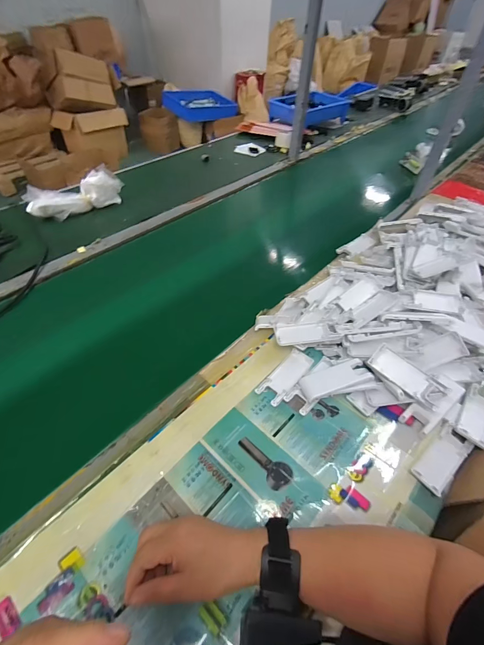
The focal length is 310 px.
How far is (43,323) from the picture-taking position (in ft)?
1.867

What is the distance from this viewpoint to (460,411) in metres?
0.444

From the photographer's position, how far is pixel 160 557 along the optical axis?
29.4 cm

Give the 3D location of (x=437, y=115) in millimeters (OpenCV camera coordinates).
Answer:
(1192, -1267, 1915)

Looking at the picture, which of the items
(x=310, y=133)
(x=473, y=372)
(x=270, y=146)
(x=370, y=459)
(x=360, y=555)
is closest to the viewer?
(x=360, y=555)

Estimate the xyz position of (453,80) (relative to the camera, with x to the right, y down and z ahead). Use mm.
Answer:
(1261, -1443, 1872)

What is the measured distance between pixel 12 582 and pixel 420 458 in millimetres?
483

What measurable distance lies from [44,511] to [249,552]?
0.245 meters

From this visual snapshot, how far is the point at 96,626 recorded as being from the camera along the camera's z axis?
0.154 meters

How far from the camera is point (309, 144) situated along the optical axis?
119.5 cm

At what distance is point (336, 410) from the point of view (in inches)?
18.09

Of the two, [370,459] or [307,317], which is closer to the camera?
[370,459]

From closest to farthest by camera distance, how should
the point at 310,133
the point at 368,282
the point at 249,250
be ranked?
the point at 368,282 → the point at 249,250 → the point at 310,133

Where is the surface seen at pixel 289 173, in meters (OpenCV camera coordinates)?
(0.169, -0.534, 1.122)

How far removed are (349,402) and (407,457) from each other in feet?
0.323

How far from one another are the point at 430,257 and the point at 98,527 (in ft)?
2.227

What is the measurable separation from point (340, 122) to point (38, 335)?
1496 mm

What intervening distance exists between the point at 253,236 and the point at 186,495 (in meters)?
0.701

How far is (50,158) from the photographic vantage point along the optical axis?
219.3 centimetres

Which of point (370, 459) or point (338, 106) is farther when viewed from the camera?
point (338, 106)

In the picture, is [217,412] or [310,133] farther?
[310,133]

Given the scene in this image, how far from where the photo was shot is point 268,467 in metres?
0.399

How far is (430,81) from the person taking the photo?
1.856 m
